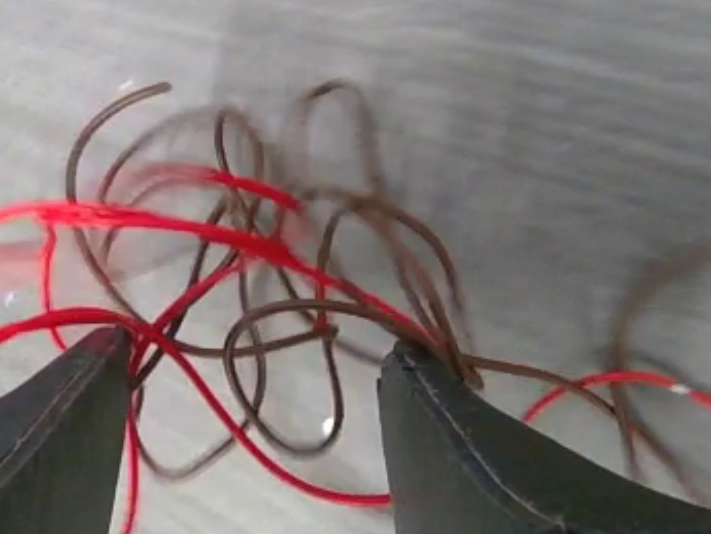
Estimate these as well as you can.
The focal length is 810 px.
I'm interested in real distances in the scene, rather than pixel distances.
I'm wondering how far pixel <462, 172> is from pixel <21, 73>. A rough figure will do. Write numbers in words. thirteen centimetres
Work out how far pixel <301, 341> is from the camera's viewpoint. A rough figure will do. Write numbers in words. nineteen centimetres
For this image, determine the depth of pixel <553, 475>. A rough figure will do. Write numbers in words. nine centimetres
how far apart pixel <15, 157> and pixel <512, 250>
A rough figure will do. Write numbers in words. fourteen centimetres
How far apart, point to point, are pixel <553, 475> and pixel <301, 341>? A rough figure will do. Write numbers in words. ten centimetres
